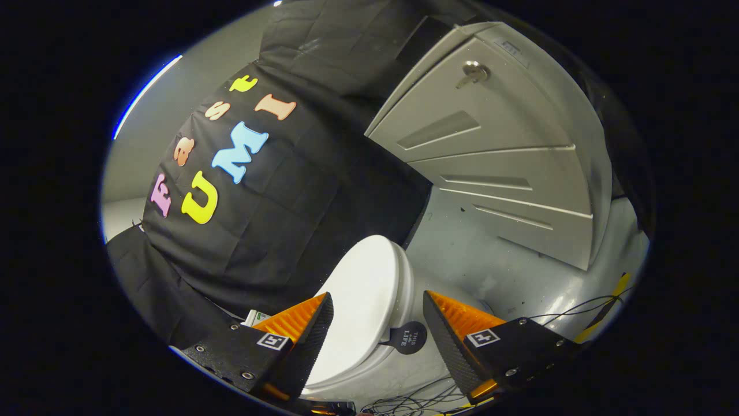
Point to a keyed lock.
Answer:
[474, 72]

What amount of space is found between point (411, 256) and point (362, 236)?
330 millimetres

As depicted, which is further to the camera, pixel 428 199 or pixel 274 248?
pixel 428 199

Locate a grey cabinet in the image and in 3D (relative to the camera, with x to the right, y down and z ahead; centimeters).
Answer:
(496, 156), at (14.7, -8.3, 19.0)

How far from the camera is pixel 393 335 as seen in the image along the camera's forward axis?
0.179 m

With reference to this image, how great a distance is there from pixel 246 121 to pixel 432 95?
1.274 metres

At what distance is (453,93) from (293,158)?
3.463 feet

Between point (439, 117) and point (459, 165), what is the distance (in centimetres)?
12.4

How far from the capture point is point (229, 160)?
0.848 metres

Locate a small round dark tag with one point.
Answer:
(411, 337)

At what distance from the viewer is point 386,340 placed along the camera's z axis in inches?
6.97

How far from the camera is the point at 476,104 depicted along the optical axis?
0.129 meters

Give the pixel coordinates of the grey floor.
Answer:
(491, 260)

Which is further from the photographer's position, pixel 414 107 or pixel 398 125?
pixel 398 125

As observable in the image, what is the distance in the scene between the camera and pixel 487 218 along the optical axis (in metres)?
0.446

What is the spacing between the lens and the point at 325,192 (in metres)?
1.062

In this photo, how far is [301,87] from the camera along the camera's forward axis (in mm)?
878

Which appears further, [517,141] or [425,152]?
[425,152]

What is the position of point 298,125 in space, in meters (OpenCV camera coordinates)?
(-0.489, -0.641, 0.980)

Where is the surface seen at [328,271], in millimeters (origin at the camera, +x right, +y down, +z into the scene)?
(-299, 387, 1077)

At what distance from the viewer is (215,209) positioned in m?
0.831
